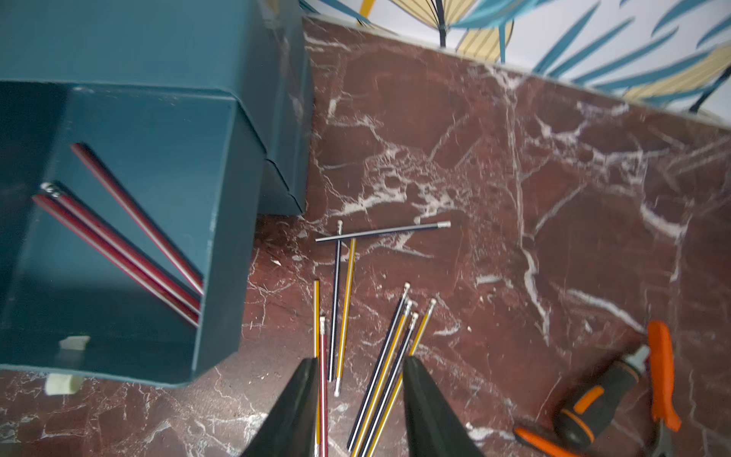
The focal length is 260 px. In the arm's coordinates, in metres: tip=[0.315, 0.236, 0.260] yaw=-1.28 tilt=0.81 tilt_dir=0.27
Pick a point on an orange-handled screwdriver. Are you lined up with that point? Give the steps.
Orange-handled screwdriver: at (593, 399)
Where the gripper would land if it went straight down: (354, 338)
Offset right in the image ≈ 0.267 m
Offset up in the image ≈ -0.055 m
Image right, in the arm's axes = (cos(yaw), sin(yaw)) = (cos(-1.28), sin(-1.28)) = (0.287, -0.958)
Image up, in the arm's axes = (-sin(yaw), cos(yaw)) = (0.958, 0.287)
Move = offset right × image right + offset up × image up = 0.267 × (0.287, -0.958) + (-0.055) × (0.958, 0.287) = (0.024, -0.272) m
New position = tip + move = (0.315, 0.236) + (0.024, -0.272) = (0.339, -0.036) m
Length of the move = √(0.024² + (-0.272)²) = 0.273 m
Lined up (within 0.02 m)? 0.273 ≥ 0.02, so no
